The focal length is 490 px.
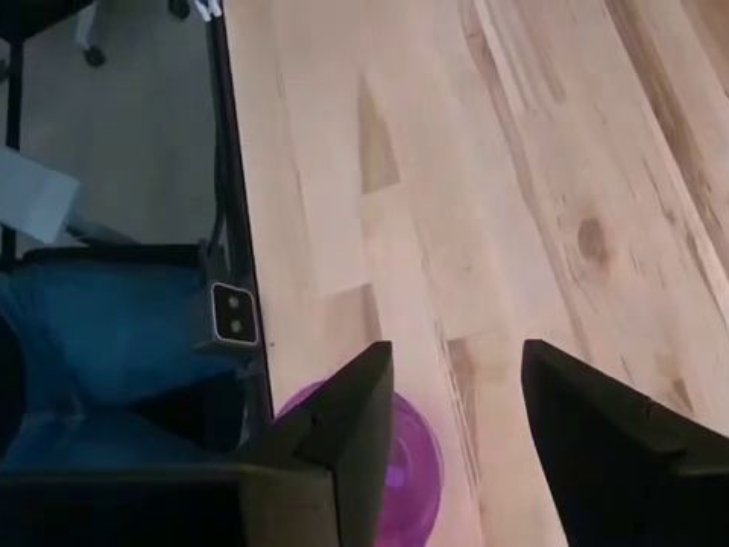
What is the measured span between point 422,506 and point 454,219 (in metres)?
0.195

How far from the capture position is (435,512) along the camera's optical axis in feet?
1.012

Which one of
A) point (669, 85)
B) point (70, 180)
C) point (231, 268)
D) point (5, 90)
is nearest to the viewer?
point (669, 85)

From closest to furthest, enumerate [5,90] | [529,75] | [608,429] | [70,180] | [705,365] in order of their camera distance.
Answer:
[608,429] → [705,365] → [529,75] → [70,180] → [5,90]

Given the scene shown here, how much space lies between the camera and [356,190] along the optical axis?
15.49 inches

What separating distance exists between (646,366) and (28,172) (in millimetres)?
796

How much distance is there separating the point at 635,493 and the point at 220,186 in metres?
0.435

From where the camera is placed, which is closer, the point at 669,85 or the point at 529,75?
the point at 669,85

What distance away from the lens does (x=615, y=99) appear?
0.325 meters

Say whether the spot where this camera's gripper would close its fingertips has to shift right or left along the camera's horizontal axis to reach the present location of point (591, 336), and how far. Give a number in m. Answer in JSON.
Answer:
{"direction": "right", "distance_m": 0.121}

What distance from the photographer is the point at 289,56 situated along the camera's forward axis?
18.01 inches

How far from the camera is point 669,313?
0.922 ft

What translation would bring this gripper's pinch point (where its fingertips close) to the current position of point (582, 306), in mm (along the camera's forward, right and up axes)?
(196, 117, -2)

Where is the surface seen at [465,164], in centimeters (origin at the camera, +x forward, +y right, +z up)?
(36.0, 7.6, 8.1)

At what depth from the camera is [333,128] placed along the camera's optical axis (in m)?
0.417

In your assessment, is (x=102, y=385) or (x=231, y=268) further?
(x=102, y=385)

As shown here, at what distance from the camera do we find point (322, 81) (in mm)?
434

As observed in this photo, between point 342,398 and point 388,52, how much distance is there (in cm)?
39.6

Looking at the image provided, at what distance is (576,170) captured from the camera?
0.325 meters

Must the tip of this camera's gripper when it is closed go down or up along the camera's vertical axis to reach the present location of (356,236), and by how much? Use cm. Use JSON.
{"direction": "up", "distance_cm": 4.8}

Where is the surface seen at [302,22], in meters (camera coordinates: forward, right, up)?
(0.461, -0.055, 0.231)

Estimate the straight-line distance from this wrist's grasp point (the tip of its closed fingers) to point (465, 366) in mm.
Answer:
227

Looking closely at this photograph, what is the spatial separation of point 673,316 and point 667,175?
0.306 ft

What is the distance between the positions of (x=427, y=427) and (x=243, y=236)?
8.67 inches

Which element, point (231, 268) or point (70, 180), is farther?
point (70, 180)

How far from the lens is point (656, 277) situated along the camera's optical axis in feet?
0.947

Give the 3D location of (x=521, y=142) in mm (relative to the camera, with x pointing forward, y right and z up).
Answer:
(347, 114, 95)
